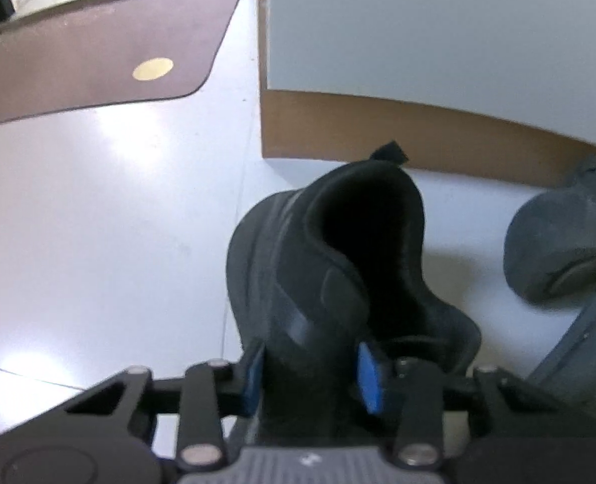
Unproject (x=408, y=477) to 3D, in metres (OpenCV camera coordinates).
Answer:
(0.018, 0.038, 0.050)

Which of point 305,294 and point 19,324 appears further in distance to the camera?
point 19,324

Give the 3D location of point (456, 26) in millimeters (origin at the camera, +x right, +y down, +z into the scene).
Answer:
(107, -151, 208)

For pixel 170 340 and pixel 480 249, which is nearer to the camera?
pixel 170 340

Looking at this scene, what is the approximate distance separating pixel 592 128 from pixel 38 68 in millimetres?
767

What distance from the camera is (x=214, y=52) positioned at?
456 millimetres

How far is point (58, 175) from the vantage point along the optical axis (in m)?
0.343

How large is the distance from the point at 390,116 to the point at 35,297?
0.353m

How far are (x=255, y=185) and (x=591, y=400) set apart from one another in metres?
0.319

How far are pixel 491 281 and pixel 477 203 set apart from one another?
3.40 inches

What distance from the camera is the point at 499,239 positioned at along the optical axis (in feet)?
1.058

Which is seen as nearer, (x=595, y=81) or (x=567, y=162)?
(x=595, y=81)

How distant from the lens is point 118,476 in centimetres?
4.8

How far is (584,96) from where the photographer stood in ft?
0.755

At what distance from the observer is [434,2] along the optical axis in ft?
0.638

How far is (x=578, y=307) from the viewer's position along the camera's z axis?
0.287m

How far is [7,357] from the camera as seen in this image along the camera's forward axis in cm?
24.3

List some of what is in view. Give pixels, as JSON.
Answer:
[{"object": "black high-top shoe", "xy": [339, 255]}]
